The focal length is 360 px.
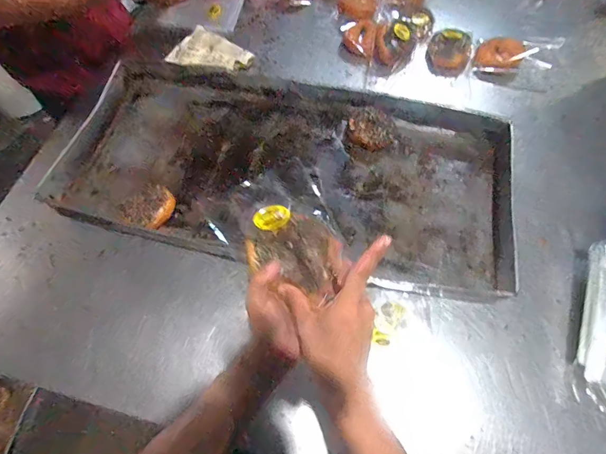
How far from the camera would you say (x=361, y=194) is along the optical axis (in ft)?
2.191

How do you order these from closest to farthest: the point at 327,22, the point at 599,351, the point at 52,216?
the point at 599,351 < the point at 52,216 < the point at 327,22

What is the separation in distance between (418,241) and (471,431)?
30.1 centimetres

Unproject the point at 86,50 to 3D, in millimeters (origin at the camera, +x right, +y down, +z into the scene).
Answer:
(-437, -358, 735)

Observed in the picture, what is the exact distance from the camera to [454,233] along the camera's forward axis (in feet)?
2.092

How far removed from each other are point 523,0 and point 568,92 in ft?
1.165

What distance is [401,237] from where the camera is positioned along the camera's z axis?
0.636 m

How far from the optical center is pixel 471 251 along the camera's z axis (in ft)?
2.033

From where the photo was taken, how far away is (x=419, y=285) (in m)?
0.587

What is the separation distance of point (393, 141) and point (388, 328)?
1.198ft

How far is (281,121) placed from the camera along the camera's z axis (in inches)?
28.69

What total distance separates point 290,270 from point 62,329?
1.561 ft

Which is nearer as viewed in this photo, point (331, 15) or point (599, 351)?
point (599, 351)

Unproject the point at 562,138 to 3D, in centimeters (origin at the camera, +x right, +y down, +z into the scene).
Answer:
(54.8, -18.7, 73.6)

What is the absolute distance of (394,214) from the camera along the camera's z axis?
656mm

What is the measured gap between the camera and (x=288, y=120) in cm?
72.7

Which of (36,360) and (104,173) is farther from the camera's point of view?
(104,173)

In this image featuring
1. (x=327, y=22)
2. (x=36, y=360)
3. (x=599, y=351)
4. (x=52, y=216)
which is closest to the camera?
(x=599, y=351)

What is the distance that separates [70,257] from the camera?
645 mm

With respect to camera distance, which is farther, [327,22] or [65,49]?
[327,22]

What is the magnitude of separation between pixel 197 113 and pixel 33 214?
1.191ft

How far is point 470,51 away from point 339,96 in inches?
13.78

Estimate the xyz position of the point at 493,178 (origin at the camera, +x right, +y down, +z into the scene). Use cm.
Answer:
(37.0, -9.4, 68.1)
